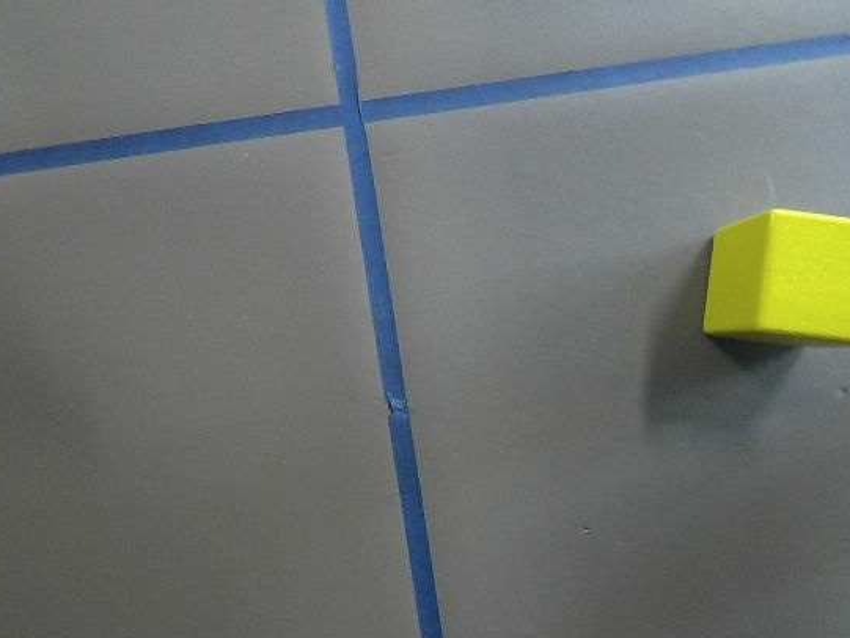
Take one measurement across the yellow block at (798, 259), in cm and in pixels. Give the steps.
Physical size ≈ 5.2 cm
Edges: (790, 342), (803, 211)
Size in pixels = √((803 − 790)² + (342 − 211)²) = 132 px
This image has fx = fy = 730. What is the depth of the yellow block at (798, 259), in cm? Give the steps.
Depth = focal length × physical size ÷ size in pixels = 730 × 5.2 ÷ 132 = 28.8 cm
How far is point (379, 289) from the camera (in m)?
0.334
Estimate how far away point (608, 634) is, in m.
0.343
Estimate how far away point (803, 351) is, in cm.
34.2
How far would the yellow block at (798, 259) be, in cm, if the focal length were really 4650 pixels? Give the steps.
Depth = focal length × physical size ÷ size in pixels = 4650 × 5.2 ÷ 132 = 183.2 cm
